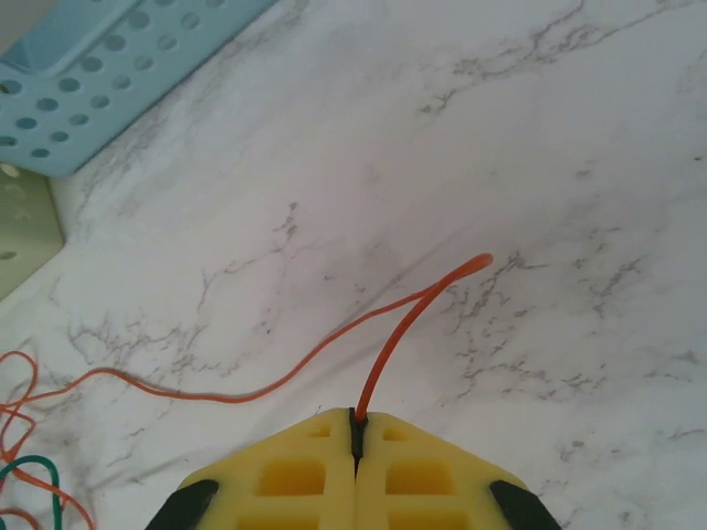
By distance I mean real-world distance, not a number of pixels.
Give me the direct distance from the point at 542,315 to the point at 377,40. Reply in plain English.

In the real scene, the point at 542,315 and the point at 377,40 are separated by 12.9 cm, point to point.

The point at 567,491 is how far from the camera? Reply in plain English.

The estimated depth of the point at 567,491 from the camera is 13.3 cm.

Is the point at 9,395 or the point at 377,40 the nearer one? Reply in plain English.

From the camera's viewpoint, the closer of the point at 9,395 and the point at 377,40 is the point at 377,40.

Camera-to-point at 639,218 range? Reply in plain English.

From the lens, the point at 639,218 is about 13.6 cm away.

